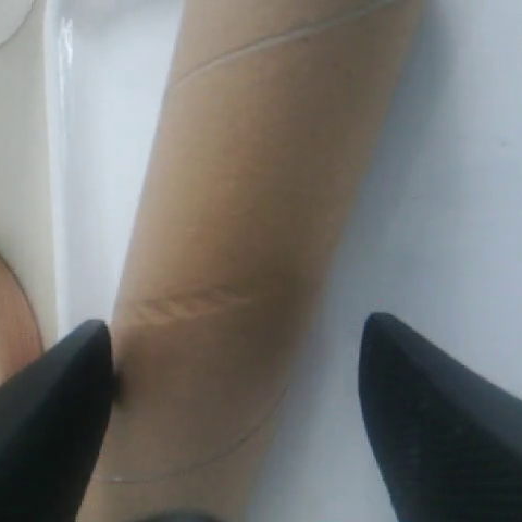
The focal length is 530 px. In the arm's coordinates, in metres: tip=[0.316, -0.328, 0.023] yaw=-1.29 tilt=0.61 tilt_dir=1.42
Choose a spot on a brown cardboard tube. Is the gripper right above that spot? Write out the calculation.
Brown cardboard tube: pixel (283, 84)
Going straight down, the gripper lands at: (243, 379)
Offset right in the picture: about 0.013 m
Offset up in the picture: about 0.062 m
Picture right, in the arm's axes = (cos(yaw), sin(yaw)) = (cos(-1.29), sin(-1.29)) = (0.277, -0.961)
Picture up, in the arm's axes = (-sin(yaw), cos(yaw)) = (0.961, 0.277)
Move = offset right * picture right + offset up * picture up = 0.013 * (0.277, -0.961) + 0.062 * (0.961, 0.277) = (0.063, 0.005) m
Target = tip + move = (0.316, -0.328) + (0.063, 0.005) = (0.379, -0.323) m
Distance to move = sqrt(0.063^2 + 0.005^2) = 0.063 m
Lined up (within 0.02 m)? 0.063 >= 0.02, so no
